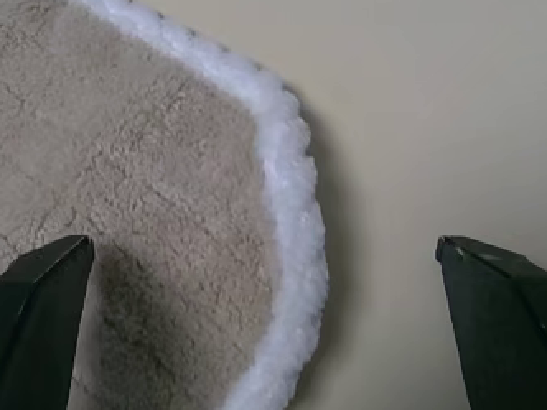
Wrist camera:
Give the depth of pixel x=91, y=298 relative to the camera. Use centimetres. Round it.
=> 13 centimetres
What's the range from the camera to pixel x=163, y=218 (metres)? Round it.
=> 0.13 metres
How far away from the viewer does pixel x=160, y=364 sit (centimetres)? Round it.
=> 13 centimetres
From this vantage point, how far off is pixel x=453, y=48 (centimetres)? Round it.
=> 14 centimetres
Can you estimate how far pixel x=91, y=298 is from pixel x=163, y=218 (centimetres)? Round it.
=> 2 centimetres
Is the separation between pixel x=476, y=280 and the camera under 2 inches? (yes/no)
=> no
